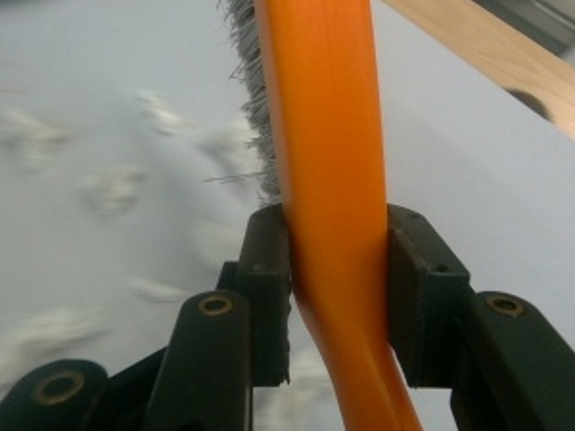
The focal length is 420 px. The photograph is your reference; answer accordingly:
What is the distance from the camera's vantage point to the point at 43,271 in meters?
0.23

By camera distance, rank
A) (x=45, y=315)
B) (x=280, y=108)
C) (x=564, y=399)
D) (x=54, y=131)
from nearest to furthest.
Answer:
(x=564, y=399) < (x=280, y=108) < (x=45, y=315) < (x=54, y=131)

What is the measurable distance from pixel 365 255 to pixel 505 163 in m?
0.24

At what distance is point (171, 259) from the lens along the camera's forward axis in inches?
9.24

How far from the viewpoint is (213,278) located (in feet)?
0.76

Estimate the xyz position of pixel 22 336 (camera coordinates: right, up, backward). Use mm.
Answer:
(-132, -60, -208)

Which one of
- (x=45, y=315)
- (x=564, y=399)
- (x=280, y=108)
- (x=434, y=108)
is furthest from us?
(x=434, y=108)

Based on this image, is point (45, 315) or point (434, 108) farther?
point (434, 108)

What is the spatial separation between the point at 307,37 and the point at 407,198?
19.8cm

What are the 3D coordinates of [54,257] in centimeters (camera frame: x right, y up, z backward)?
(-12.8, -2.3, -23.1)

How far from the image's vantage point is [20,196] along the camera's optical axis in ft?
0.81

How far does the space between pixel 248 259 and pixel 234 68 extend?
0.25 meters

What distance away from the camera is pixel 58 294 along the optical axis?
0.729 feet

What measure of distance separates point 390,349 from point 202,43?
0.28 m

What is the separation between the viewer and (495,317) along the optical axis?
67mm

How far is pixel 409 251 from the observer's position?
8.1 cm

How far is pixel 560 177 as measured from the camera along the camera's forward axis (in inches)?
10.98

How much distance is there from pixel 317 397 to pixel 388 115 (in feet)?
0.63

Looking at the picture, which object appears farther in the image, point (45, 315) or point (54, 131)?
point (54, 131)

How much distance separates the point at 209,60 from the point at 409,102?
0.487ft

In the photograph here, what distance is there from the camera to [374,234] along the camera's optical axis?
0.09 metres

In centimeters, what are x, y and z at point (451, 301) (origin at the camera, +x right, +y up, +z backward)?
(2.9, -1.5, -7.4)

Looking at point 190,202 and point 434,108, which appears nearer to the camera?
point 190,202
